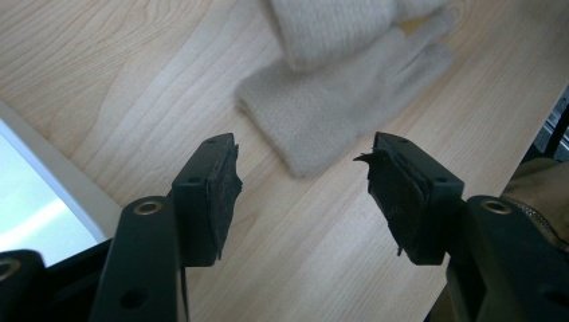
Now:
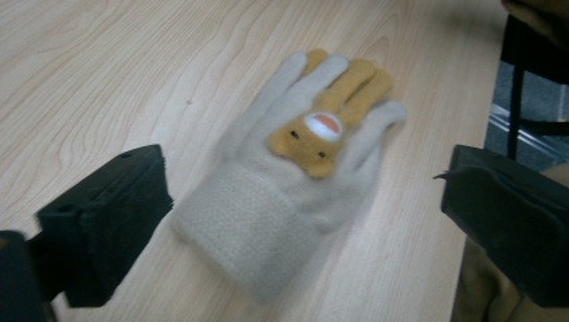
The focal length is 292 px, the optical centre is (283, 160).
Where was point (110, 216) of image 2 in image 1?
on the gripper
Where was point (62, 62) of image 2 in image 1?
out of view
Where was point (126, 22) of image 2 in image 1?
out of view
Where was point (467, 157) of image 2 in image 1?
on the gripper
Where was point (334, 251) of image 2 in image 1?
hidden
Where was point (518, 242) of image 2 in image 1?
on the gripper
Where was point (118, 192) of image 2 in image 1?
on the gripper
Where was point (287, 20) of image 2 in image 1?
out of view
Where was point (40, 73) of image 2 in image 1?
out of view
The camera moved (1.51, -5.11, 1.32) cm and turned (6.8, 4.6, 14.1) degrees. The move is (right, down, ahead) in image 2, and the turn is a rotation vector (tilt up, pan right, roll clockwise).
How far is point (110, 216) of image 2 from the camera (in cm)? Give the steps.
Same point in image 1: it moves with the camera, so can't triangulate
Depth ≈ 6.0 cm
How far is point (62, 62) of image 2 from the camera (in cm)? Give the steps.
Same point in image 1: out of view, so can't triangulate
Depth ≈ 22.2 cm
